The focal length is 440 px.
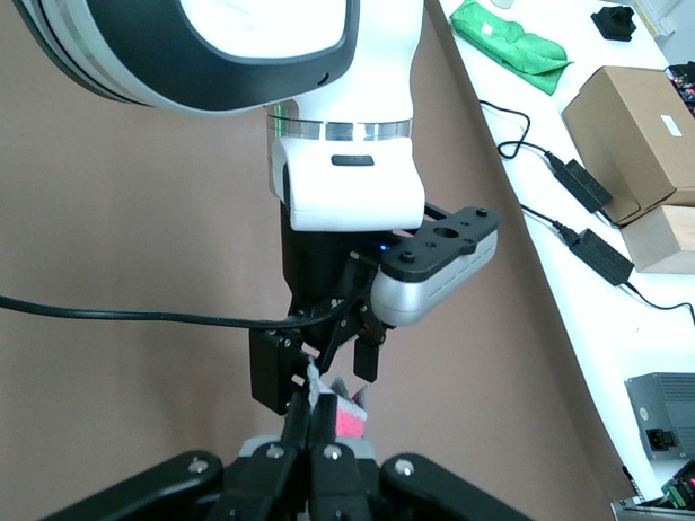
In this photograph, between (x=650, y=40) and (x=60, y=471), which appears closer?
(x=60, y=471)

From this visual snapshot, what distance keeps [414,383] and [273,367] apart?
381 millimetres

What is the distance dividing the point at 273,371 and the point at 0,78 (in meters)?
0.68

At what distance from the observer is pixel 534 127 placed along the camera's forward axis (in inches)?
36.10

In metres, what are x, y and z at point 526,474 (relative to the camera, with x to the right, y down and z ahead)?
(0.240, 0.287, 0.582)

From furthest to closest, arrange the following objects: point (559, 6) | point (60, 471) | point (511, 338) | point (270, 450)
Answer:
point (559, 6) → point (511, 338) → point (60, 471) → point (270, 450)

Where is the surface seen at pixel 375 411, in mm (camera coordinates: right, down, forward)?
(36, 195, 565)

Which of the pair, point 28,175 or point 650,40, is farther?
point 650,40

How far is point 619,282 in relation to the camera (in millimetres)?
747

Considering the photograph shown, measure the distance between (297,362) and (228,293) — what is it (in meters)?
0.35

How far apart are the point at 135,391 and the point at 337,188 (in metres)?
0.41

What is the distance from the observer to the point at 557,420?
63.1cm

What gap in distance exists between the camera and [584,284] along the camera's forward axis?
2.472 ft

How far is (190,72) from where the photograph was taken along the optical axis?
0.15 m

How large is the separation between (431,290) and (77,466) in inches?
17.61

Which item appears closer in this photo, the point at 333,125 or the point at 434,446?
the point at 333,125

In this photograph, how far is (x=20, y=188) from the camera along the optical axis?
1.856ft

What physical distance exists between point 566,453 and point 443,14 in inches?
37.19

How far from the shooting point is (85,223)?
1.863 feet

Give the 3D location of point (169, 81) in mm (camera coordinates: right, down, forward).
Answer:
(-61, -62, 150)

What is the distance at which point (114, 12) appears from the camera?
13.2 centimetres

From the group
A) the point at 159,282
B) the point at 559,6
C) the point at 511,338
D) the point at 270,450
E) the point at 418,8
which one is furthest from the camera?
the point at 559,6

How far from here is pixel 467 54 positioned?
38.22 inches
